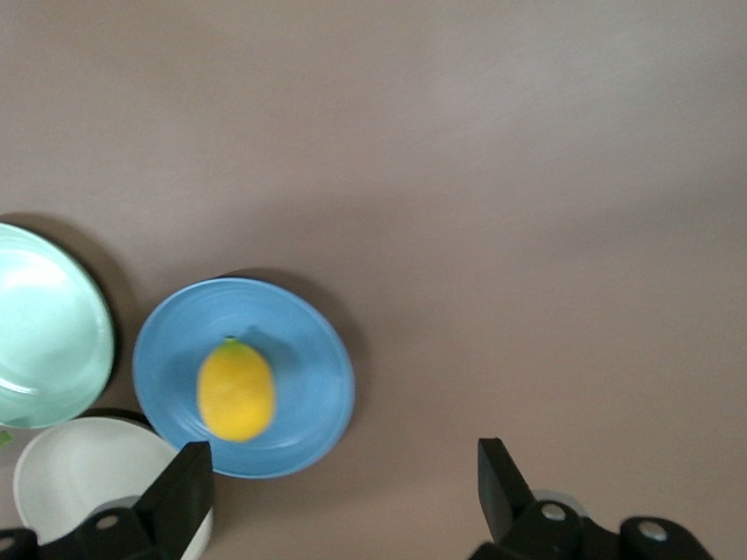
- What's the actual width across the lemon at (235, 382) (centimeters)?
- 6.0 cm.
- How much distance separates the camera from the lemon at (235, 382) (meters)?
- 0.363 m.
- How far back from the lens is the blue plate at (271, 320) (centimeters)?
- 40.2 cm.
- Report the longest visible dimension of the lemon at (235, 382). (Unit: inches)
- 3.3 in.
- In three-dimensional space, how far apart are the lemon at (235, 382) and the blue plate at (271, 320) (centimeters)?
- 6.4 cm.
